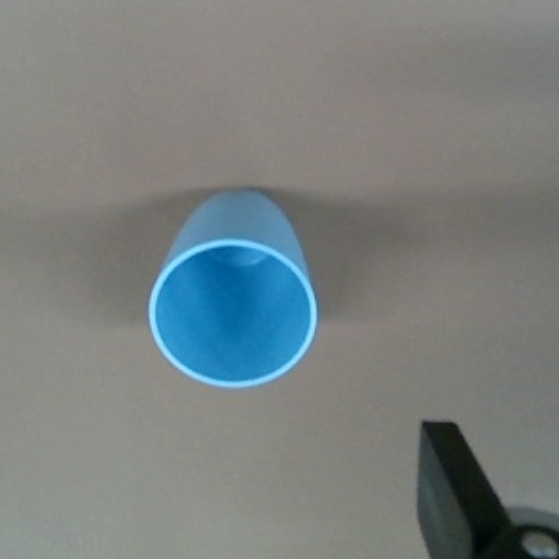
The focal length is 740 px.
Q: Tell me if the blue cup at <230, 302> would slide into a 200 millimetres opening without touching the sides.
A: Yes
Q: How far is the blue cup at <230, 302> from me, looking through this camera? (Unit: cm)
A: The camera is 41.5 centimetres from the blue cup at <230, 302>.
